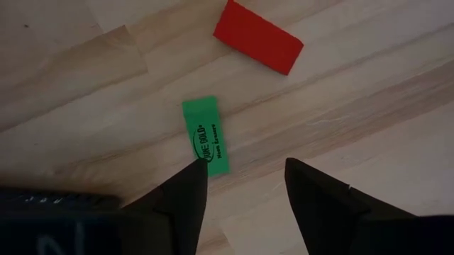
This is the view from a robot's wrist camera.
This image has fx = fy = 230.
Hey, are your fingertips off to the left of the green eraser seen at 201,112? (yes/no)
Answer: No
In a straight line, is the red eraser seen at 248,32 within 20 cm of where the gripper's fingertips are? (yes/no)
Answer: Yes
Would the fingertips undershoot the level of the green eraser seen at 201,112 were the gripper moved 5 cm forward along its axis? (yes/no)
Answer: No
